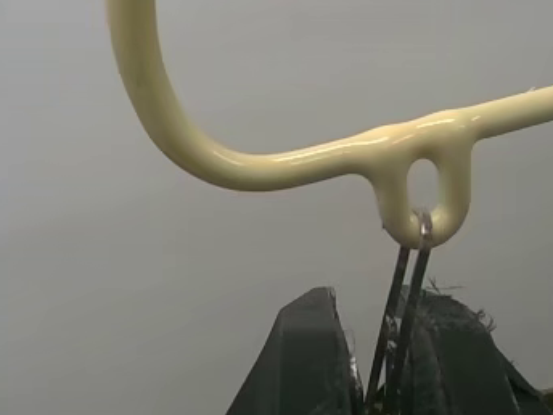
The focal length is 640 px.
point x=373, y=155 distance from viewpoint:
87 mm.
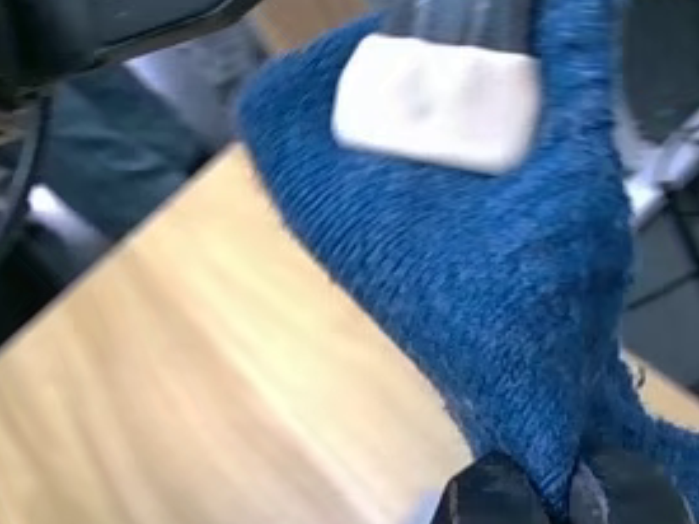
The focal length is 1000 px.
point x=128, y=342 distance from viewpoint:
481 mm.
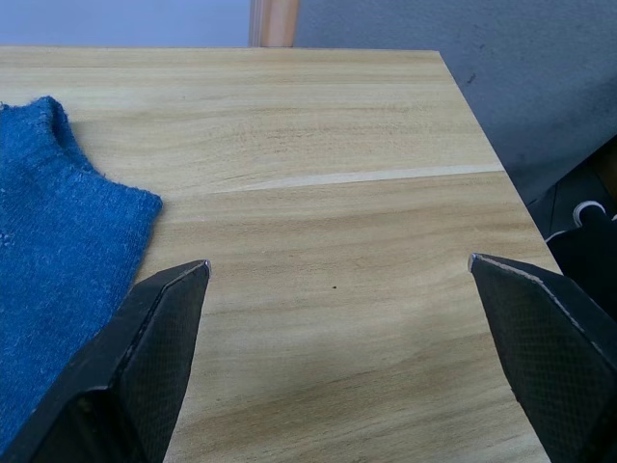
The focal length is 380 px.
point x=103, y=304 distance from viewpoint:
123 mm.
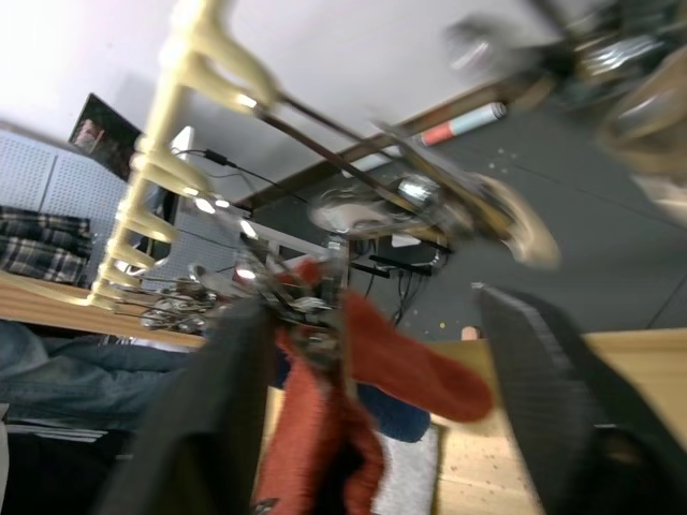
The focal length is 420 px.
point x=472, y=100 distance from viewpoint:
1111 mm.
